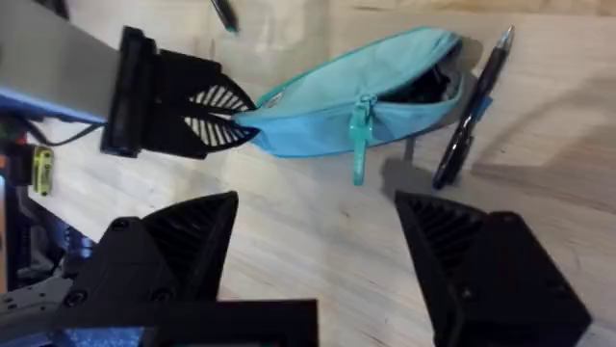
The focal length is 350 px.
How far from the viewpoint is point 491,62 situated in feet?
0.939

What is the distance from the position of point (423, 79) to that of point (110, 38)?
0.553 meters

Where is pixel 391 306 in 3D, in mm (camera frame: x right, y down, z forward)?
(82, 144, 367)

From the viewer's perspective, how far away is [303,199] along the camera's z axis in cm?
41.2

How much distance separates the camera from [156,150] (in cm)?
29.1

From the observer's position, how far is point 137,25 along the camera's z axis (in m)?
0.548

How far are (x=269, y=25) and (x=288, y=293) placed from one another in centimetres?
32.6

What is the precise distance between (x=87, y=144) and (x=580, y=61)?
751mm

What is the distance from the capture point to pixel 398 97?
269 millimetres

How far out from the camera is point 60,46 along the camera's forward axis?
0.715 feet

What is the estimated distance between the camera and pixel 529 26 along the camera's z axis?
276 mm

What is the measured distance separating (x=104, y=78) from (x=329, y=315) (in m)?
0.332

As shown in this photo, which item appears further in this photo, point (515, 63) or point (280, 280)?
point (280, 280)

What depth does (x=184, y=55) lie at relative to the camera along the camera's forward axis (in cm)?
30.1

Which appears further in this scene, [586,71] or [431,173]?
[431,173]

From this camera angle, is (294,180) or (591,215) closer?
(591,215)

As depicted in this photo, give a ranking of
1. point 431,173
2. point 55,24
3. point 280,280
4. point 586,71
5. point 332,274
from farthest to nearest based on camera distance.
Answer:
point 280,280 > point 332,274 > point 431,173 > point 586,71 > point 55,24

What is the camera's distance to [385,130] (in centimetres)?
27.4

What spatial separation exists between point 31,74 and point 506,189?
13.67 inches

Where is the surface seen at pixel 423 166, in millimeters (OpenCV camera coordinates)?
(104, -2, 332)

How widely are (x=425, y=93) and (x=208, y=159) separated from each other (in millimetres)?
324

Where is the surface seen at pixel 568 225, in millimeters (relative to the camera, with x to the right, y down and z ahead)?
(201, 44, 276)

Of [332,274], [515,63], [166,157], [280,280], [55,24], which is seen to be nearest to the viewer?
[55,24]
